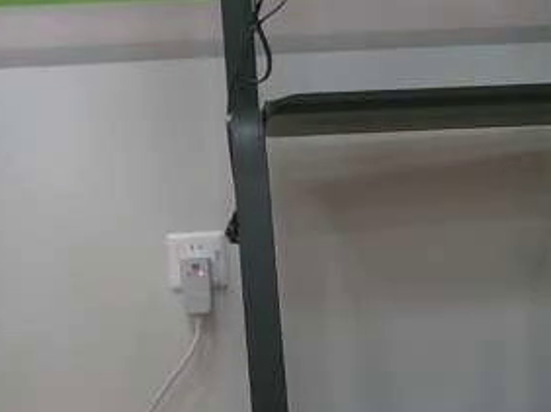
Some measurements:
Operator: The point at [165, 358] is how far from the point at [88, 262], in centimeters? No need to be exact. Number only.
Robot: 18
Operator: How far into the scene is the point at [165, 358], counting from the camera, in centimeters? No need to be exact. Number only.
Robot: 118
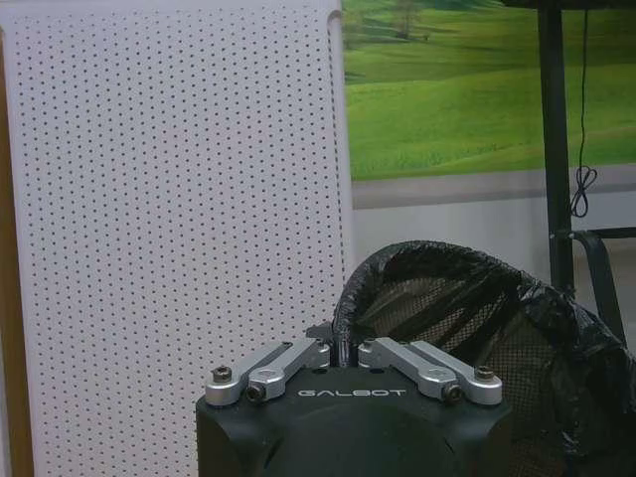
Operator: The point at [189, 196] is how far from the black TV-stand post at [555, 139], in centimeters? No need to be exact. Number only.
Robot: 96
Operator: How far into the scene is the trash bin at [468, 339], counting from the camera, in centimeters? No need to be exact. Number only.
Robot: 30
